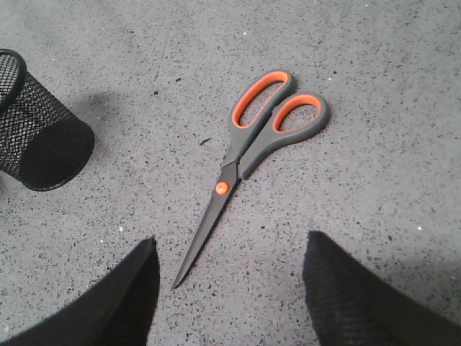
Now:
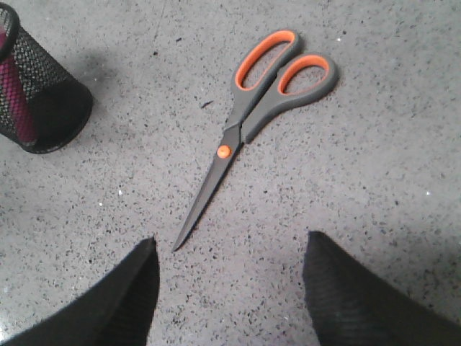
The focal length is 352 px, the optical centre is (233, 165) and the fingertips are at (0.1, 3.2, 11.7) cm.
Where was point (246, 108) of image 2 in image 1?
[243, 145]
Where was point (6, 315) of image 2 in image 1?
out of view
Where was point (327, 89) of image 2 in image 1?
[320, 126]
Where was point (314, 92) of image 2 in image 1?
[307, 130]
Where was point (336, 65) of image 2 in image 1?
[327, 103]
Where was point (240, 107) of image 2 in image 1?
[237, 144]
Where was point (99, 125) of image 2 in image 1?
[101, 163]
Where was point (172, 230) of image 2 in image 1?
[172, 267]
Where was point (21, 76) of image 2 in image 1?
[27, 117]
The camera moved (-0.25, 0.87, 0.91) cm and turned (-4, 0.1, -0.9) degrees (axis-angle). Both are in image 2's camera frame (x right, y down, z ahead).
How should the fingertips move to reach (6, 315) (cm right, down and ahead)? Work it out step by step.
Match in image 1: out of view, so can't triangulate
Estimated depth ≈ 26.5 cm
Right of the camera = (x - centre x) * depth / focal length = (6 - 233) * 26.5 / 352 = -17.1 cm
Down from the camera = (y - centre y) * depth / focal length = (315 - 165) * 26.5 / 352 = 11.3 cm
From the fingertips = (right, down, depth) - fingertips = (-17.1, 11.3, 26.5) - (0.1, 3.2, 11.7) = (-17.2, 8.1, 14.8) cm
Between the fingers? no
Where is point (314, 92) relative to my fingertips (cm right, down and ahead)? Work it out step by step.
Match in image 1: (307, 130)
Lens distortion: small
With the camera's turn undone = (307, 130) rotated by (4, -0.1, 0.9) degrees = (308, 106)
Shift in y = 106 - 92 = 14 px
Pixels from centre = 106 - 165 = -59 px
Depth = (focal length * move down - pixels from centre * move ahead) / shift = (352 * 0.87 - (-59) * 0.91) / 14 = (306.24 - (-53.69)) / 14 = 359.93 / 14 = 25.7 cm
Right of the camera = (x - centre x) * depth / focal length = (314 - 233) * 25.7 / 352 = 5.9 cm
Down from the camera = (y - centre y) * depth / focal length = (92 - 165) * 25.7 / 352 = -5.3 cm
From the fingertips = (right, down, depth) - fingertips = (5.9, -5.3, 25.7) - (0.1, 3.2, 11.7) = (5.8, -8.5, 14.0) cm
Between the fingers? no
